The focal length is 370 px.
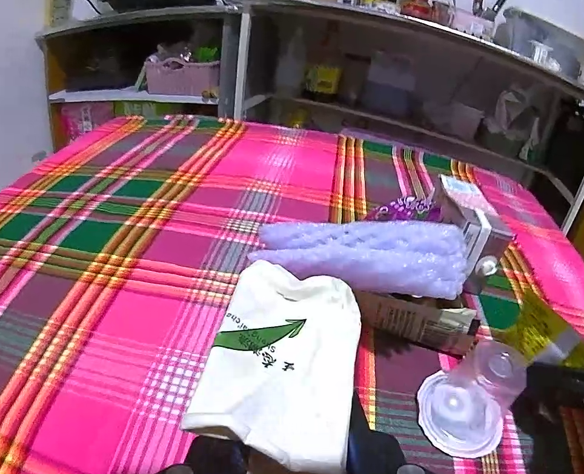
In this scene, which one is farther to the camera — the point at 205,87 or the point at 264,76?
the point at 264,76

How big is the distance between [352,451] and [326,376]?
0.026 metres

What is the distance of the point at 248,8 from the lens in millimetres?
844

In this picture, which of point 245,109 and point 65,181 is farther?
point 245,109

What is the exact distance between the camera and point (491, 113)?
3.521 feet

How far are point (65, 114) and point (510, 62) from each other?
55.63 inches

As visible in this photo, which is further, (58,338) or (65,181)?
(65,181)

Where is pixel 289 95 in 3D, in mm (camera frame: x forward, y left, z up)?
(1217, 10, 488)

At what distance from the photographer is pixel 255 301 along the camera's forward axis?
12.5 centimetres

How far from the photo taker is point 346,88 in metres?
1.201

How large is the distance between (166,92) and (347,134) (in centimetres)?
56.3

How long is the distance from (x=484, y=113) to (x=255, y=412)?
1295 mm

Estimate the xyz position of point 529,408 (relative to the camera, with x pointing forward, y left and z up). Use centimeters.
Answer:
(15.2, -12.6, -8.4)

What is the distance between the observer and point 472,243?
20.5 centimetres

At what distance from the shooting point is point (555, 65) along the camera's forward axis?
2.484 ft

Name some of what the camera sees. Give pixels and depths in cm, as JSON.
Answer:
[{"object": "white bag", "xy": [283, 367], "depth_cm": 10.3}, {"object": "pink plaid tablecloth", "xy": [108, 319], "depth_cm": 17.5}]

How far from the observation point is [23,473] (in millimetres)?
97

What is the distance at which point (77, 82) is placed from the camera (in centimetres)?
109.5
